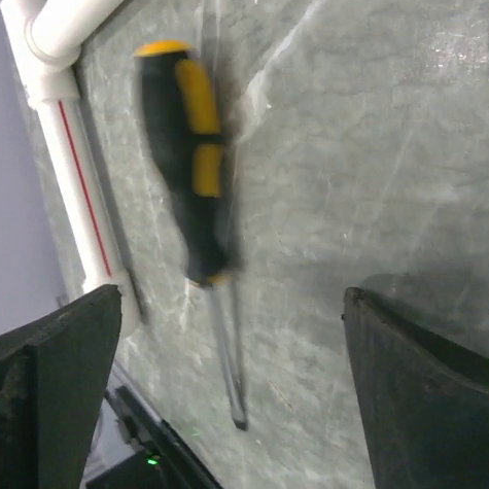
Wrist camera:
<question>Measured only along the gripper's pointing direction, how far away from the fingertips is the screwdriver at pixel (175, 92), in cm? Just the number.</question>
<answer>6.7</answer>
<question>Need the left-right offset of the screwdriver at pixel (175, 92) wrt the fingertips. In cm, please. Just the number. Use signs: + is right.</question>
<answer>-2.2</answer>
